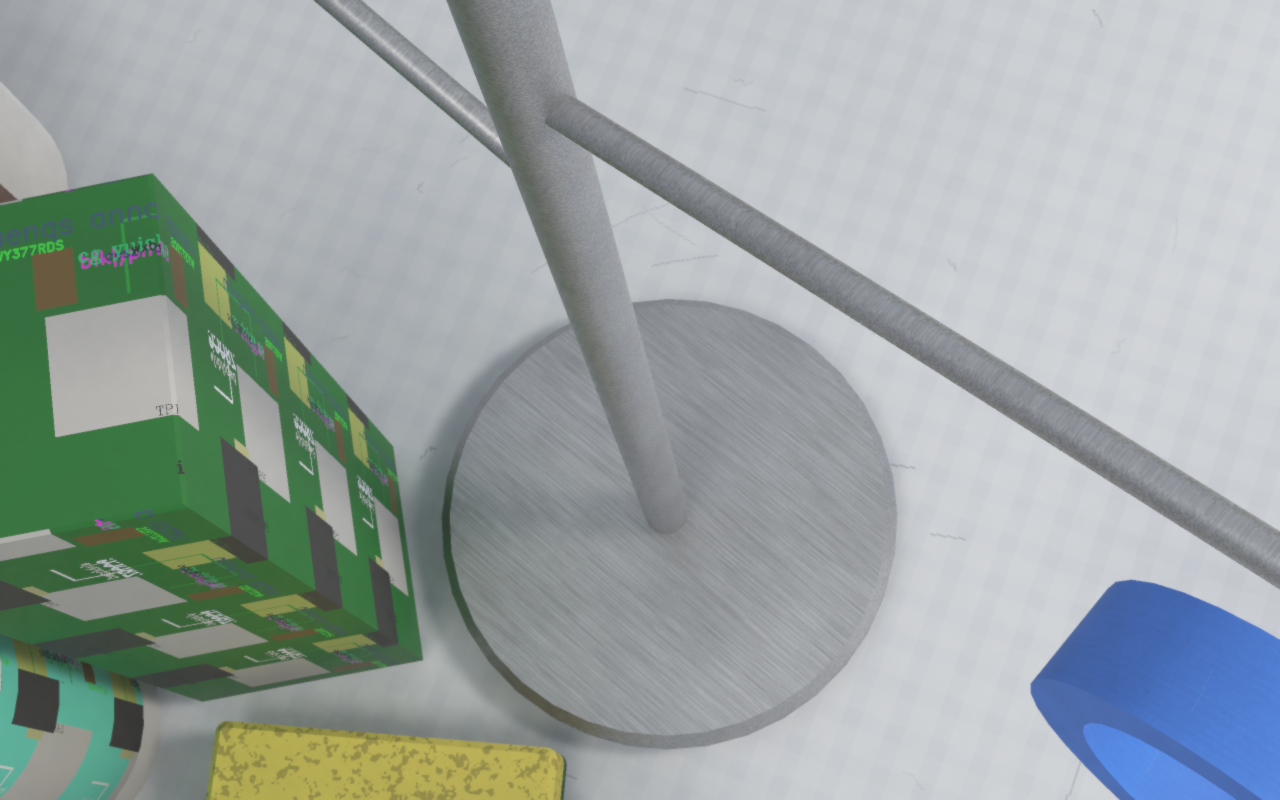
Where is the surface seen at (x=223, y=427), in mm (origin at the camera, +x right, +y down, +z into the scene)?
(-83, 5, 359)

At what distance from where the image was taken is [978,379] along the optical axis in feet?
0.68

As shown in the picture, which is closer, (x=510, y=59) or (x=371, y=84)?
(x=510, y=59)

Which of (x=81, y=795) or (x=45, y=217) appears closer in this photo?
(x=45, y=217)

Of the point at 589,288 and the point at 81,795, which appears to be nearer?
the point at 589,288

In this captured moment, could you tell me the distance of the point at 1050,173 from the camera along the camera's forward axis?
0.56 metres

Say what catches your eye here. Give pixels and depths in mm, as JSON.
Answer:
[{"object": "box", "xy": [182, 463], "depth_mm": 327}]

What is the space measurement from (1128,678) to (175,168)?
1.247ft

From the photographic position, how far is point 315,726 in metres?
0.53

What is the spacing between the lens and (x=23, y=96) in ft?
1.95

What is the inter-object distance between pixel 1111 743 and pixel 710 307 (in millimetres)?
218

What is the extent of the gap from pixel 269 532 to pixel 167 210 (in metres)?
0.07

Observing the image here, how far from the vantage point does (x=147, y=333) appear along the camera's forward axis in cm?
33.4

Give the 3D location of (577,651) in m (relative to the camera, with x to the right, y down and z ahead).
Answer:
(-0.018, 0.072, 0.515)

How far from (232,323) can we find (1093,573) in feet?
0.88

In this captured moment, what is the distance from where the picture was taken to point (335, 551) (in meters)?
0.44

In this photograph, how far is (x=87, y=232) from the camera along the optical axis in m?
0.34

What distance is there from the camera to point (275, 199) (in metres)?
0.58
